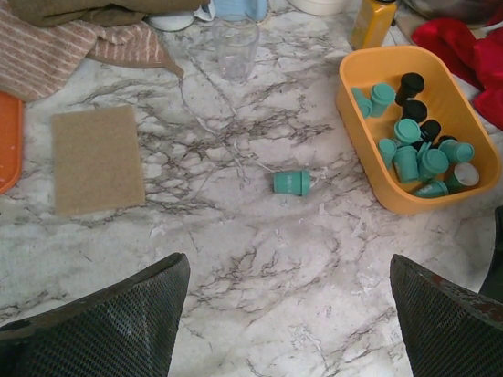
Does the orange basket located at <368, 67> surpass 230 millimeters in width?
A: Yes
B: No
B

At what distance from the camera does the orange basket located at <368, 67> appear?
A: 135 millimeters
B: 264 millimeters
C: 69 millimeters
D: 517 millimeters
D

